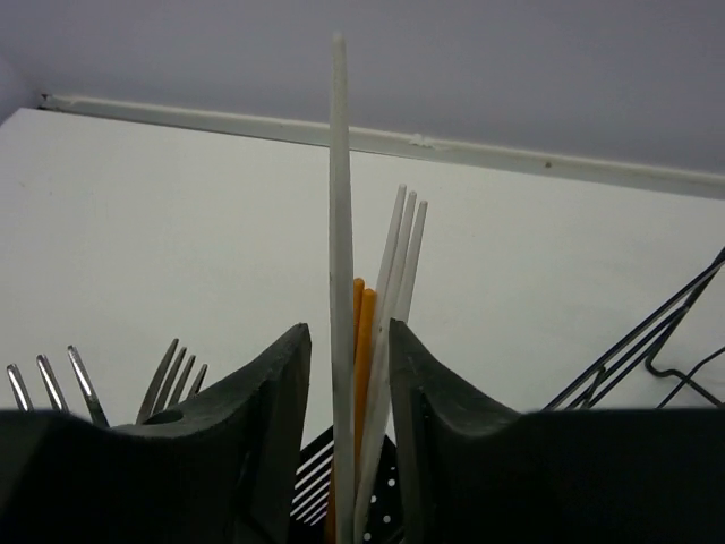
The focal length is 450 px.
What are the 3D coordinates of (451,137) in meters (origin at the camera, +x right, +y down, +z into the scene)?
(0.099, -0.157, 0.509)

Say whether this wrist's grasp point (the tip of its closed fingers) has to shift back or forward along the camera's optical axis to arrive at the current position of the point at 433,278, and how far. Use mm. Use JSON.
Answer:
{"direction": "forward", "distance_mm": 257}

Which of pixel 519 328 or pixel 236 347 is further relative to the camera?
pixel 236 347

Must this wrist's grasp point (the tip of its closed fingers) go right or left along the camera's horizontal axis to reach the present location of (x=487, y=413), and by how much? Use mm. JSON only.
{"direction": "right", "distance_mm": 26}

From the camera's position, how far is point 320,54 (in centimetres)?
47.4

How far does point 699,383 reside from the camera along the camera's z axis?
0.32 m

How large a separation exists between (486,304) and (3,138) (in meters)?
0.70

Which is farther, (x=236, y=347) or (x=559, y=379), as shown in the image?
(x=236, y=347)

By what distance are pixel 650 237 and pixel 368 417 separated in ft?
1.15

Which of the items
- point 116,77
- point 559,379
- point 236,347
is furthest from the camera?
point 116,77

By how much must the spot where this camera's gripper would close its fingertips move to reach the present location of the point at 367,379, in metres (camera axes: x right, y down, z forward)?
(0.006, 0.019, 0.014)

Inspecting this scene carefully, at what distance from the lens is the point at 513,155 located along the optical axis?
0.49 meters

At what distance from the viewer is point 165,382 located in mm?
388

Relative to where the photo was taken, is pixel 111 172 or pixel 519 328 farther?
pixel 111 172

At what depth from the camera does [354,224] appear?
452 mm

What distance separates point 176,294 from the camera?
439 millimetres

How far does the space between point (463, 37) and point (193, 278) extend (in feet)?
1.13

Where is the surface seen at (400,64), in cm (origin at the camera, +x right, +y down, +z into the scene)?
(3.6, -21.4, 45.1)

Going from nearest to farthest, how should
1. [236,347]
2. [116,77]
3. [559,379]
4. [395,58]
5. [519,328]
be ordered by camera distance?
[559,379]
[519,328]
[236,347]
[395,58]
[116,77]

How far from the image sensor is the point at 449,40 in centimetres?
41.3

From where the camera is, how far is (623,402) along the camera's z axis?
12.80 inches

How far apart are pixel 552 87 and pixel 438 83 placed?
109 mm

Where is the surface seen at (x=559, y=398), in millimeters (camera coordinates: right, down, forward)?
(145, 92, 332)

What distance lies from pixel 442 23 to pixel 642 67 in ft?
0.58

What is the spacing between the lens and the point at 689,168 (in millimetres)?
439

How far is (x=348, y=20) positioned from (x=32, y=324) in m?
0.43

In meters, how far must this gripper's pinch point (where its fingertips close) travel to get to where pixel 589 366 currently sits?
0.27
